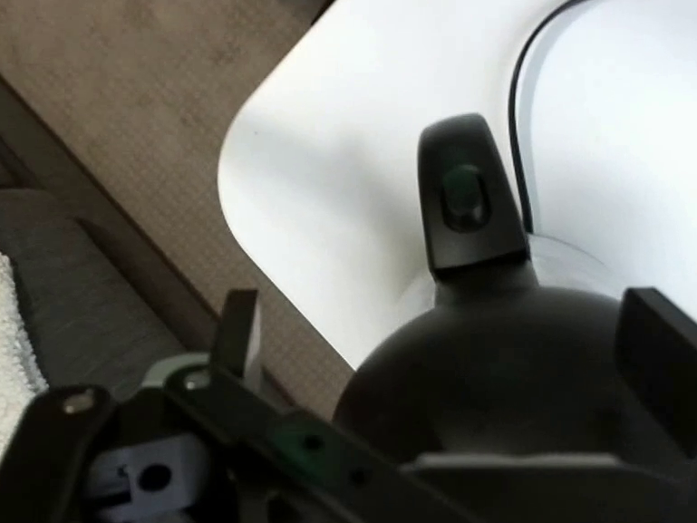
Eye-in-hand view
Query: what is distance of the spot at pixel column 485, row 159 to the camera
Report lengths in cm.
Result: 28.4 centimeters.
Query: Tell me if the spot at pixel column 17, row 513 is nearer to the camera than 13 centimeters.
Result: Yes
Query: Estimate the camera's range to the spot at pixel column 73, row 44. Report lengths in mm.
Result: Around 1313 millimeters.
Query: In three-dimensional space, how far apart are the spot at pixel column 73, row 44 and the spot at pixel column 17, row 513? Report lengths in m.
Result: Roughly 1.414 meters.
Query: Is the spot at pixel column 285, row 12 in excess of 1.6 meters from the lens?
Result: No
